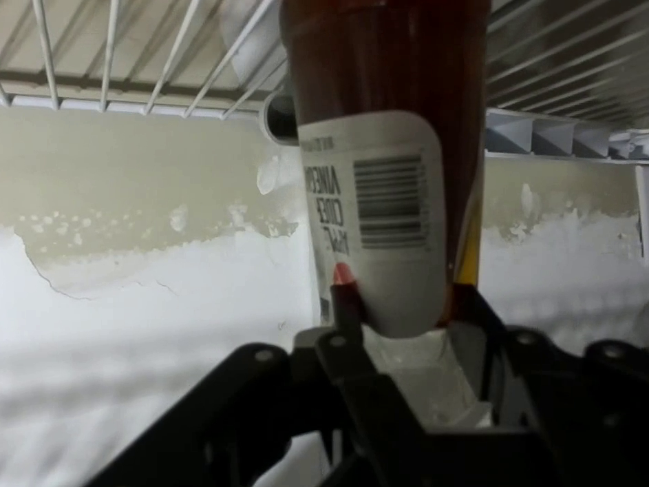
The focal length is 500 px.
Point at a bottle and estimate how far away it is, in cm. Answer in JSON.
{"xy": [385, 56], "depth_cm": 13.8}
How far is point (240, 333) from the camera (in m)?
0.378
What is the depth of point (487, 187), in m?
0.476
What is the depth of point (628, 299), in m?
0.559
